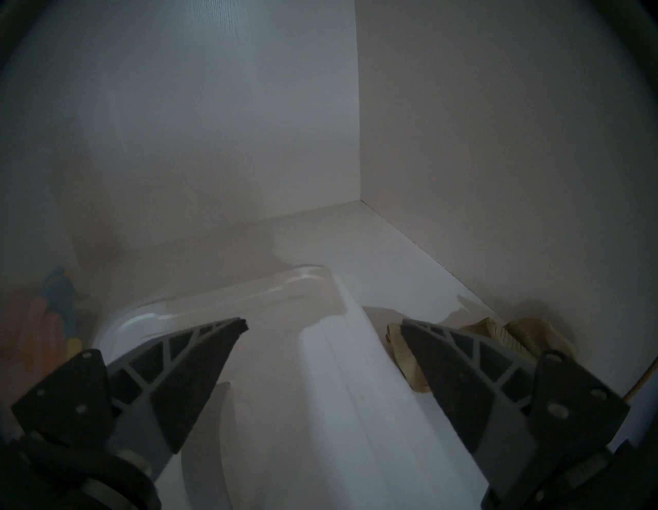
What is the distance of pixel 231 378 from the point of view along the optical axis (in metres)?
0.214

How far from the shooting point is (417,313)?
0.903 ft

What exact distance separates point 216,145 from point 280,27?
220 millimetres

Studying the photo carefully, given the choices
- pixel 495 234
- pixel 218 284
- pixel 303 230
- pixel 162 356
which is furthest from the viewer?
pixel 303 230

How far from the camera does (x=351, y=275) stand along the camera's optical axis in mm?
339

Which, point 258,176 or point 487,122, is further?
point 258,176

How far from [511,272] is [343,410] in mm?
208

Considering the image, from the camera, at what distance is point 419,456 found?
151 millimetres

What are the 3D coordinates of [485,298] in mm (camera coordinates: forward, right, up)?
(276, 187, -55)

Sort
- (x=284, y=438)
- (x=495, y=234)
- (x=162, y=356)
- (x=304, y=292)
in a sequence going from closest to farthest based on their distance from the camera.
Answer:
(x=162, y=356), (x=284, y=438), (x=495, y=234), (x=304, y=292)

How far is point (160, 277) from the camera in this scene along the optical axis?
369 mm

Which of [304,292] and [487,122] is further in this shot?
[304,292]

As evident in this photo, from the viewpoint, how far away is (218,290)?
318 mm

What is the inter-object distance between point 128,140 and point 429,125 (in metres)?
0.459

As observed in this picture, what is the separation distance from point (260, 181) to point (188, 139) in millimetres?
142

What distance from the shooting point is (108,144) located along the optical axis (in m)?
0.349

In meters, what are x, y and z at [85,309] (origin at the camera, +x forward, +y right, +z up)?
(0.271, -0.311, -0.075)

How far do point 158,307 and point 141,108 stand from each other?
0.314m

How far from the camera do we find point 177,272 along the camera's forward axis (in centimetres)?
37.6

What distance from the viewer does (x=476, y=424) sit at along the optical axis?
0.200 feet

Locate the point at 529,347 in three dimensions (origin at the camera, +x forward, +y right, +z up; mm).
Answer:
(197, 185, -87)

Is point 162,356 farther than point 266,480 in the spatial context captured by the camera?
No

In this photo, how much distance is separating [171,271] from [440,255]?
0.409 m
